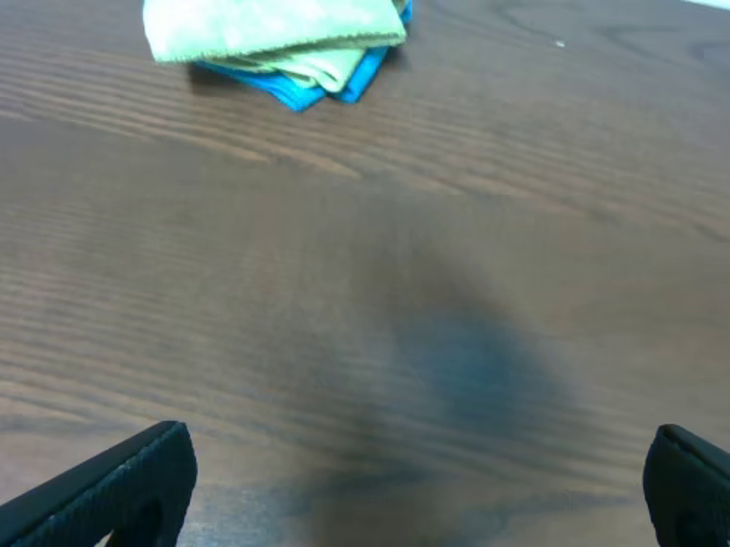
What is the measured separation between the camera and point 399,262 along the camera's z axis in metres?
0.300

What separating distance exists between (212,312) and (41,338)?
82 millimetres

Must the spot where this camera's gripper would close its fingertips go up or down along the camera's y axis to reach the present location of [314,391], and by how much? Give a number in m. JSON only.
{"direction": "down", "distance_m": 0.026}

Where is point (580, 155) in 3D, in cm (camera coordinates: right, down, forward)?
(16.3, -8.9, 35.9)

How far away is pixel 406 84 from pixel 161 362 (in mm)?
270

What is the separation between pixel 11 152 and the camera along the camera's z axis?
0.328 metres

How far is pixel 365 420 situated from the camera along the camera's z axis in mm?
249

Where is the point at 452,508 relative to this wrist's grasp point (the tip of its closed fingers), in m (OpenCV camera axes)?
(0.032, 0.077, 0.133)

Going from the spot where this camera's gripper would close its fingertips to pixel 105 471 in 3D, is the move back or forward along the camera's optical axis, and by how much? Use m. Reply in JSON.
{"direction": "back", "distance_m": 0.020}

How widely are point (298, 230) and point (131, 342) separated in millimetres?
109

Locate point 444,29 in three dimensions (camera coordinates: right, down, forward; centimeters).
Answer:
(7.1, -21.7, 43.2)

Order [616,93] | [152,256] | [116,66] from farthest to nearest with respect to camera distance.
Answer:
[616,93], [116,66], [152,256]

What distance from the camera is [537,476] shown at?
0.236m

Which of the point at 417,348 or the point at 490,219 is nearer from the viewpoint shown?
the point at 417,348

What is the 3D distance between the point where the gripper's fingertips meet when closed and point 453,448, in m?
0.161

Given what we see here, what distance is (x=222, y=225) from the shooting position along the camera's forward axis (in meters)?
0.307

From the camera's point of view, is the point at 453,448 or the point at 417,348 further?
the point at 417,348

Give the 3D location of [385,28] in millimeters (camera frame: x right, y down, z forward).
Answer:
(15, -172, 345)

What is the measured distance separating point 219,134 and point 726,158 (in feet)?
1.280

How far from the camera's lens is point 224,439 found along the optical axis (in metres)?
0.241

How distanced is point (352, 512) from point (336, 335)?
3.51 inches

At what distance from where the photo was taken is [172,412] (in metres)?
0.247

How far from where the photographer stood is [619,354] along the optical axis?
10.76 inches

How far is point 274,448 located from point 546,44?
407mm

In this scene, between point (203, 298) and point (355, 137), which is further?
point (355, 137)

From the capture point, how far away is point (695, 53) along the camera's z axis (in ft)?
1.458

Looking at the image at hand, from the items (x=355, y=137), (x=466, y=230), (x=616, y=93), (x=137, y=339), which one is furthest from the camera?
(x=616, y=93)
